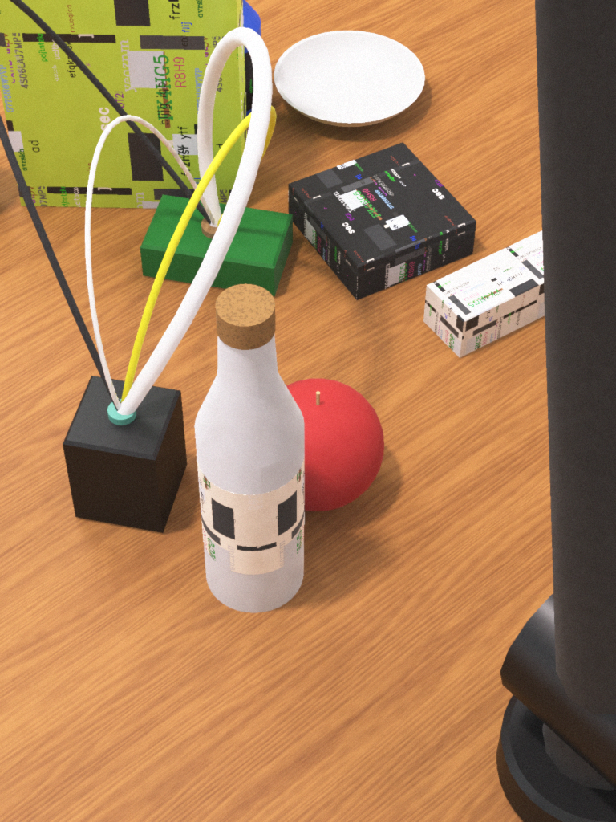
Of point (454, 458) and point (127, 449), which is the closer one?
point (127, 449)

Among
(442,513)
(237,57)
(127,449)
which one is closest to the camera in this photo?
(127,449)

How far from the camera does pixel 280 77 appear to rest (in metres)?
1.24

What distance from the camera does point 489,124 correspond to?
123.8cm

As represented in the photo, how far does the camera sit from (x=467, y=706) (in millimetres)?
892

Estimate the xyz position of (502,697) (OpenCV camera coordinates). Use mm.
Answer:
(112, 165, 896)

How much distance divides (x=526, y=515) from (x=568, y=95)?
0.58 m

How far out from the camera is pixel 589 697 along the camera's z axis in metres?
0.75

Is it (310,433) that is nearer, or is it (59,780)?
(59,780)

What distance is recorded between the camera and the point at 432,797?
855mm

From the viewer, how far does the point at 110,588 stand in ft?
3.10

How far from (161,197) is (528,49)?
36.8 cm

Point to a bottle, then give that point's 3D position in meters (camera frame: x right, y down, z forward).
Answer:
(250, 461), at (-0.031, 0.027, 0.828)

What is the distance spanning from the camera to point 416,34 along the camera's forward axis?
1.32 metres

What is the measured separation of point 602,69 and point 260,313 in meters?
0.39

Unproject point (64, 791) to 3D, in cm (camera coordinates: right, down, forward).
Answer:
(-13.4, 21.0, 85.6)

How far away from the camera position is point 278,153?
47.78 inches

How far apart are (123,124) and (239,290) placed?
0.37 metres
